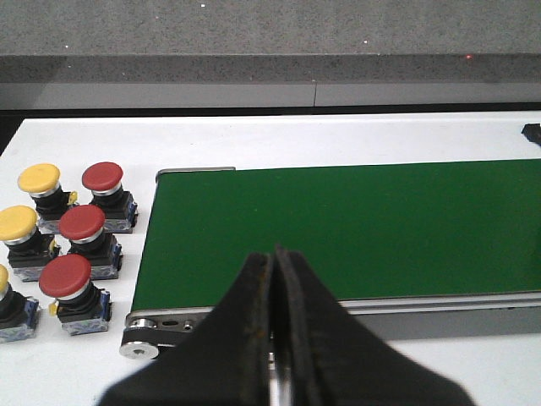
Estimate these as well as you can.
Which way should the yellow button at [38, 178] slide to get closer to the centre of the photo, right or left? right
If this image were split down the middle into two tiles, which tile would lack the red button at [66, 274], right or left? right
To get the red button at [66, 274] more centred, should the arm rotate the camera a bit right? no
